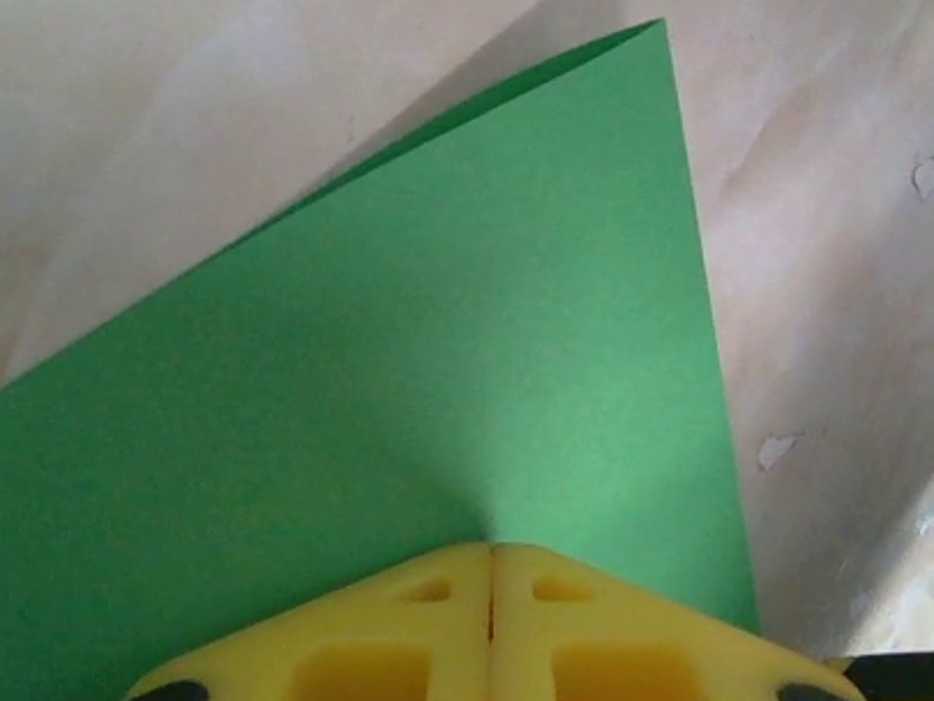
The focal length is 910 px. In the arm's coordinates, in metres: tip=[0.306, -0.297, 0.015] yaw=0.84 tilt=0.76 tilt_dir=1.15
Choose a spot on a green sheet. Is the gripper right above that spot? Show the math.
Green sheet: at (460, 349)
Where the gripper would land: (480, 583)
Error right in the picture: about -0.006 m
Error up in the picture: about 0.027 m
Picture right, in the arm's axes = (cos(yaw), sin(yaw)) = (cos(0.84), sin(0.84)) = (0.667, 0.745)
Picture up, in the arm's axes = (-sin(yaw), cos(yaw)) = (-0.745, 0.667)
Move = error right * picture right + error up * picture up = -0.006 * (0.667, 0.745) + 0.027 * (-0.745, 0.667) = (-0.024, 0.014) m
Goal = tip + move = (0.306, -0.297) + (-0.024, 0.014) = (0.282, -0.283) m
Distance to move = sqrt((-0.024)^2 + 0.014^2) = 0.028 m
Lined up (within 0.02 m)? 0.028 >= 0.02, so no
